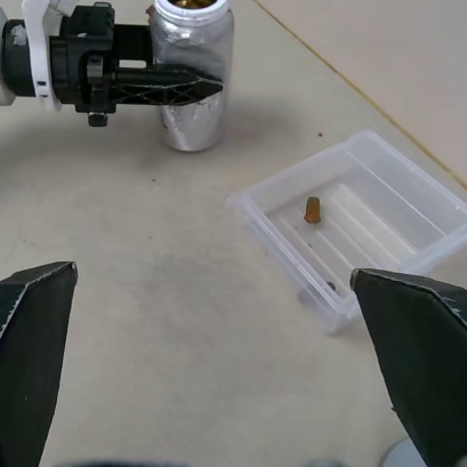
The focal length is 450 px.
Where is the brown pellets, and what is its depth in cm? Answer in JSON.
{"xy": [192, 0], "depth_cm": 28.6}
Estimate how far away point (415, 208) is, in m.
0.29
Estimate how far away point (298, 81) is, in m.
0.39
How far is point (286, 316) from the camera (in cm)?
26.3
